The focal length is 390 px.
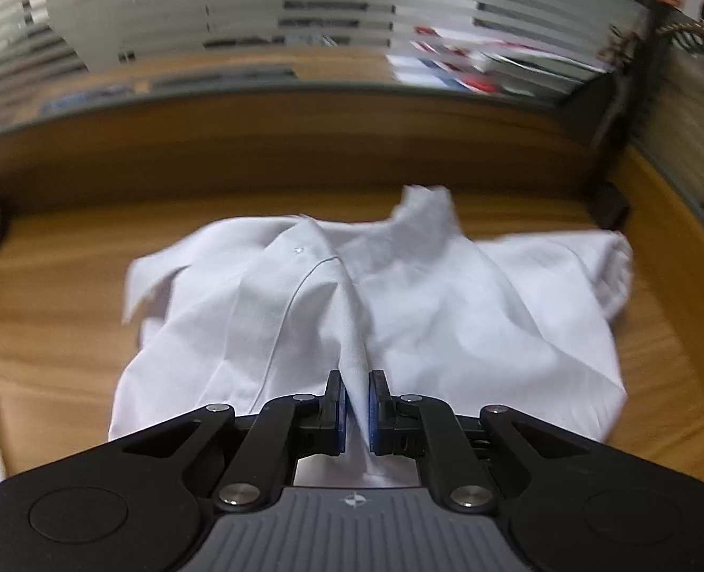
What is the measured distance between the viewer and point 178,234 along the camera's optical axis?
418mm

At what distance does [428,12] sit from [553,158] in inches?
10.40

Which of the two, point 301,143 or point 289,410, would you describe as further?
point 301,143

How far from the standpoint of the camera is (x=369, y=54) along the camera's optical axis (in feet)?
1.241

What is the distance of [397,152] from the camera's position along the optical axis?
0.453 m

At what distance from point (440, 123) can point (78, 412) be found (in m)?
0.481

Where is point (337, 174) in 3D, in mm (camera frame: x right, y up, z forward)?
(-17, 135, 468)

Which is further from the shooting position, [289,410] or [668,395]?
[668,395]

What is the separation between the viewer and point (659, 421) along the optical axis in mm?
294

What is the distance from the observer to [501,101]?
40.7 centimetres

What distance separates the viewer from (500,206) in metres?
0.490

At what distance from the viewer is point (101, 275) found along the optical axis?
37.3 centimetres

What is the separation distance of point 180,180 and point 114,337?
0.204 metres

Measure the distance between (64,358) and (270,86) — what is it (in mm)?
342

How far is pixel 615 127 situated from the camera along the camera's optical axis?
0.419 meters

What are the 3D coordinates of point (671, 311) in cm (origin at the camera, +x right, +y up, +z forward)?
(37.4, -2.8, 35.2)
